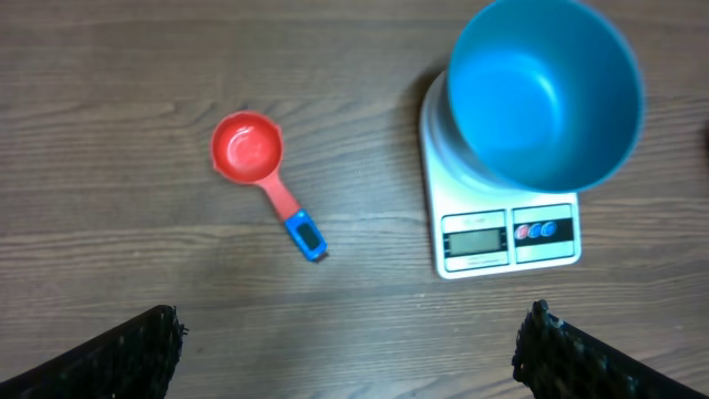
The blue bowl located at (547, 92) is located 35 cm from the end effector's fingertips.
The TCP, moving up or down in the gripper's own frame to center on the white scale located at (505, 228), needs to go 11 cm down.
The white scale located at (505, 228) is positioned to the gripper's right.
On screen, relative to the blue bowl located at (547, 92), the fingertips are lower.
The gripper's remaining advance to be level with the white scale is 24 cm.
